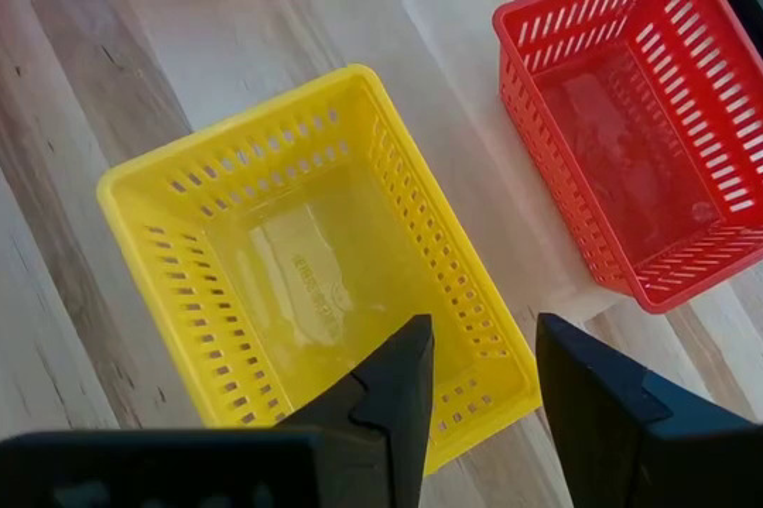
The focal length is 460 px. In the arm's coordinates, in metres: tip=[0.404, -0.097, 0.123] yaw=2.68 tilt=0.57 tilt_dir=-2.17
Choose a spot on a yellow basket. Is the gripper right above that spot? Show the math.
Yellow basket: pixel (291, 237)
Where the gripper would land: (446, 341)
Offset right in the image ≈ -0.079 m
Offset up in the image ≈ 0.051 m
Image right, in the arm's axes = (cos(yaw), sin(yaw)) = (cos(2.68), sin(2.68)) = (-0.895, 0.445)
Image up, in the arm's axes = (-sin(yaw), cos(yaw)) = (-0.445, -0.895)
Move = offset right · image right + offset up · image up = -0.079 · (-0.895, 0.445) + 0.051 · (-0.445, -0.895) = (0.048, -0.081) m
Target = tip + move = (0.404, -0.097) + (0.048, -0.081) = (0.452, -0.178) m
Distance to move = √(0.048² + (-0.081)²) = 0.094 m
Lined up (within 0.02 m)? 0.094 ≥ 0.02, so no
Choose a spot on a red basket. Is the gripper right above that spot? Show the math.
Red basket: pixel (674, 157)
Where the gripper would land: (446, 341)
Offset right in the image ≈ 0.134 m
Offset up in the image ≈ 0.106 m
Image right, in the arm's axes = (cos(yaw), sin(yaw)) = (cos(2.68), sin(2.68)) = (-0.895, 0.445)
Image up, in the arm's axes = (-sin(yaw), cos(yaw)) = (-0.445, -0.895)
Move = offset right · image right + offset up · image up = 0.134 · (-0.895, 0.445) + 0.106 · (-0.445, -0.895) = (-0.167, -0.035) m
Target = tip + move = (0.404, -0.097) + (-0.167, -0.035) = (0.237, -0.132) m
Distance to move = √((-0.167)² + (-0.035)²) = 0.171 m
Lined up (within 0.02 m)? 0.171 ≥ 0.02, so no
